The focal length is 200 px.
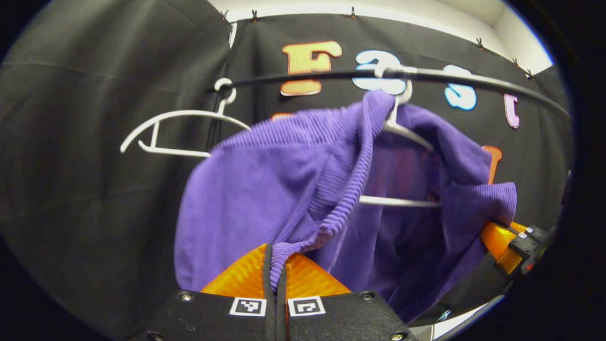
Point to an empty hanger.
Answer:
(177, 126)

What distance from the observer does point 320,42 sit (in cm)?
73.6

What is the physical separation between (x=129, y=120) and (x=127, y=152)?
107 millimetres

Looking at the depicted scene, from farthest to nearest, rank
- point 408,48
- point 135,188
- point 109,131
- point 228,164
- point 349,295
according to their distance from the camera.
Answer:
point 408,48 > point 135,188 > point 109,131 > point 228,164 > point 349,295

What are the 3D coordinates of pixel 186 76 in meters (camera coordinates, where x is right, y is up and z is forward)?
(-0.444, 0.413, 0.591)

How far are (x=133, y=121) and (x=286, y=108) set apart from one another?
0.592 meters

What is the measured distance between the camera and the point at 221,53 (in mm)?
778

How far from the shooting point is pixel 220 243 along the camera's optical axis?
162 millimetres

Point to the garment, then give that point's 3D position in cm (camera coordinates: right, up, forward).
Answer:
[251,200], at (-4.6, -3.2, 17.4)

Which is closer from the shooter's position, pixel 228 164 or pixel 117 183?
pixel 228 164

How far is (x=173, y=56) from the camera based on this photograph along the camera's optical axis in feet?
1.598

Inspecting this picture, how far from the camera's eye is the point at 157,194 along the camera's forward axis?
543mm

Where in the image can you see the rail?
(468, 80)

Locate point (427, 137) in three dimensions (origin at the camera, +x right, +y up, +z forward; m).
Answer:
(0.160, 0.041, 0.212)

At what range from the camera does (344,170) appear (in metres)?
0.175

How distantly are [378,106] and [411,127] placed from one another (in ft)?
0.208

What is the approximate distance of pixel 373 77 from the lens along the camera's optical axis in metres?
0.218

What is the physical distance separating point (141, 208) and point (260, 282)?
0.625 m

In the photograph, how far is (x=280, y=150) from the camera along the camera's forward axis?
0.582ft

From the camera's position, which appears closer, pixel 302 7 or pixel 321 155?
pixel 321 155
